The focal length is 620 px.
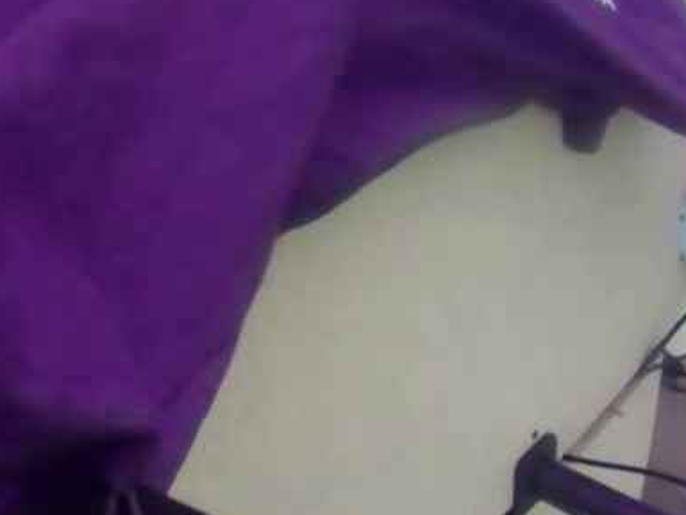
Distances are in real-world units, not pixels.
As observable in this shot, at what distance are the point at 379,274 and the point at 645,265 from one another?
1.090 ft

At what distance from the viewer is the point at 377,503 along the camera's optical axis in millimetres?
302

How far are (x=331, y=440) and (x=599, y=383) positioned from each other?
282 millimetres

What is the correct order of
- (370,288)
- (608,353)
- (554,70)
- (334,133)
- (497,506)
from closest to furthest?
(334,133), (370,288), (554,70), (497,506), (608,353)

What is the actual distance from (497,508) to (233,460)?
0.741 feet

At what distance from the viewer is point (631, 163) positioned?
1.503 feet

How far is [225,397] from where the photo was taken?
0.234 metres

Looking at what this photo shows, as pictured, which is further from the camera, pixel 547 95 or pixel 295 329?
pixel 547 95

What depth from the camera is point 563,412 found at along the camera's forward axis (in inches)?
16.61

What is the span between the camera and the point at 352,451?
28.3 centimetres

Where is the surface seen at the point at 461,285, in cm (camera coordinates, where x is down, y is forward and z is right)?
(1.3, 32.0, 6.3)

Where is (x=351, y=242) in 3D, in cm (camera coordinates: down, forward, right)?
(-0.7, 26.7, 0.4)

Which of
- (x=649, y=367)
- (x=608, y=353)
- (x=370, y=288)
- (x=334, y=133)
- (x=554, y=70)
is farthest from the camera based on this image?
(x=649, y=367)

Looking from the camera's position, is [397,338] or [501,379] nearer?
[397,338]

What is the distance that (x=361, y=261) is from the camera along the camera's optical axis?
10.72 inches

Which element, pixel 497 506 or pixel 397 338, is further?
pixel 497 506

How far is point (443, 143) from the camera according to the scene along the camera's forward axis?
30.2 cm

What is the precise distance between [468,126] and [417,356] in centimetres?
11.8

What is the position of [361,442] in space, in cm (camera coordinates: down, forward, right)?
(8.6, 28.7, 1.2)

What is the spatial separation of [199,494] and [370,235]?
132mm

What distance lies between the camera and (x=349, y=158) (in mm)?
247

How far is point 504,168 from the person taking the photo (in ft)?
1.106

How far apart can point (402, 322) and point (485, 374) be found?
0.082 metres
